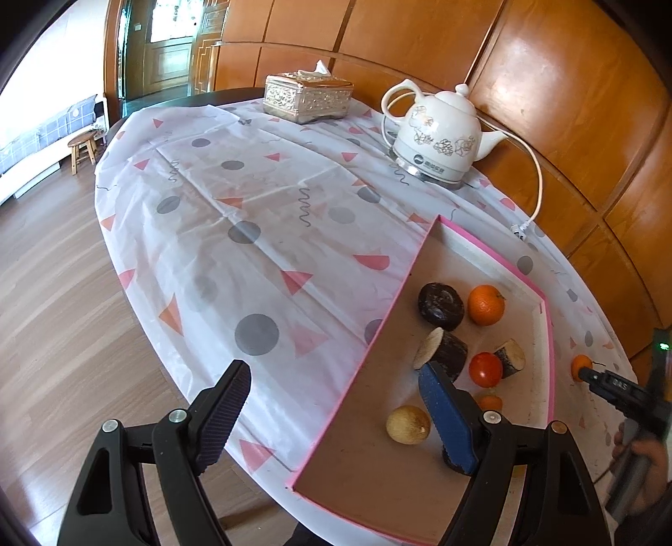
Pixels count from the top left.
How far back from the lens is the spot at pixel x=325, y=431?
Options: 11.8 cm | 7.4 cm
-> 11.8 cm
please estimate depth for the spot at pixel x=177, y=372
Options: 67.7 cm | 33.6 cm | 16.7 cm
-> 16.7 cm
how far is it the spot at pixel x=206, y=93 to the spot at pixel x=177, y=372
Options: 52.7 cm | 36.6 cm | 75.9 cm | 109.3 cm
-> 75.9 cm
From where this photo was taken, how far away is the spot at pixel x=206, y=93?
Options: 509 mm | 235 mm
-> 509 mm
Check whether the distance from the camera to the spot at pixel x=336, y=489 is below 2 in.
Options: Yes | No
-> No
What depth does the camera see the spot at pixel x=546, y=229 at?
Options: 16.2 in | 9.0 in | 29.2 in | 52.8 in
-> 16.2 in
